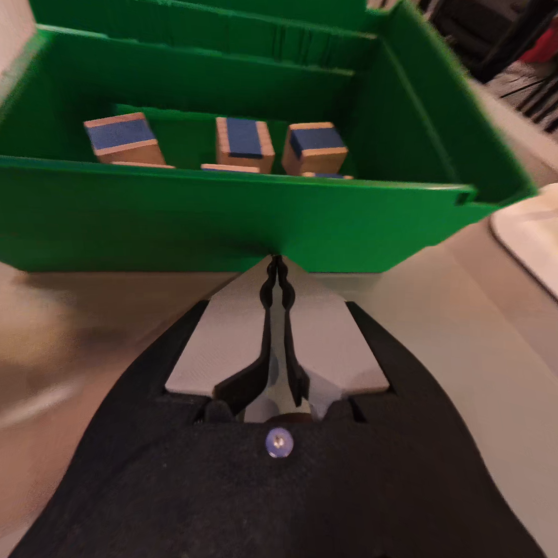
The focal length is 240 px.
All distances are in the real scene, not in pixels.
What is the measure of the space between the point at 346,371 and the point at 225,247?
9.7 cm

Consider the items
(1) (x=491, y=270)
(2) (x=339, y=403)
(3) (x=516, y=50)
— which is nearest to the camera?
(2) (x=339, y=403)

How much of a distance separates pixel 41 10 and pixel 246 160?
0.563 ft

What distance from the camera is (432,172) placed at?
0.154 metres

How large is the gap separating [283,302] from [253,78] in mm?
222

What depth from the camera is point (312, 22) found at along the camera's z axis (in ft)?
0.630

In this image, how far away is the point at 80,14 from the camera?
171mm

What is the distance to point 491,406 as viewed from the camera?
0.545 feet

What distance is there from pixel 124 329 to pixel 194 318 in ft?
0.314

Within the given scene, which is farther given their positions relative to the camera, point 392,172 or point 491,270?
point 491,270

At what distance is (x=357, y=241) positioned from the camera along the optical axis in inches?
5.49

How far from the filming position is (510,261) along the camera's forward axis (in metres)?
0.228

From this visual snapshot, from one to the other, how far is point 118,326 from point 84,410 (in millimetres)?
48

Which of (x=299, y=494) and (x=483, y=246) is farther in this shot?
(x=483, y=246)

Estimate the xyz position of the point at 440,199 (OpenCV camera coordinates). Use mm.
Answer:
(72, -36, 107)

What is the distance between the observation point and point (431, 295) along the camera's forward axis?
198 millimetres

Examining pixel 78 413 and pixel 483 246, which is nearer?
pixel 78 413

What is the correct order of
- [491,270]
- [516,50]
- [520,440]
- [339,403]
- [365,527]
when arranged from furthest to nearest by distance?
[516,50], [491,270], [520,440], [339,403], [365,527]

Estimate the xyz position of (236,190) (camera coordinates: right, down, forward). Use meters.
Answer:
(-0.016, -0.035, 0.092)

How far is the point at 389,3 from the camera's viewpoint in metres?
2.464

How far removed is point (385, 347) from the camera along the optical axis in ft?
0.250

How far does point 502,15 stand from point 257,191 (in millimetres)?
2113

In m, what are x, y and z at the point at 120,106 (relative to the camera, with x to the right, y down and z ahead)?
(-0.152, -0.166, 0.226)
